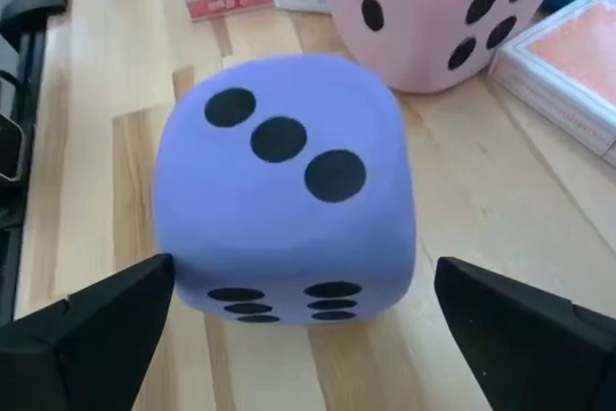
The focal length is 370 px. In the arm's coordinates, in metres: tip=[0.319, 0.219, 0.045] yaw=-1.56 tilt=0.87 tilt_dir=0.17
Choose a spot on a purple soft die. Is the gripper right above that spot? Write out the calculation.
Purple soft die: at (283, 182)
Going straight down, the gripper lands at: (308, 270)
Offset right in the picture ≈ -0.004 m
Offset up in the picture ≈ 0.017 m
Picture right, in the arm's axes = (cos(yaw), sin(yaw)) = (cos(-1.56), sin(-1.56)) = (0.011, -1.000)
Picture up, in the arm's axes = (-sin(yaw), cos(yaw)) = (1.000, 0.011)
Move = offset right × picture right + offset up × picture up = -0.004 × (0.011, -1.000) + 0.017 × (1.000, 0.011) = (0.017, 0.004) m
Goal = tip + move = (0.319, 0.219) + (0.017, 0.004) = (0.336, 0.223) m
Length of the move = √(0.017² + 0.004²) = 0.017 m
Lined up (within 0.02 m)? 0.017 < 0.02, so yes
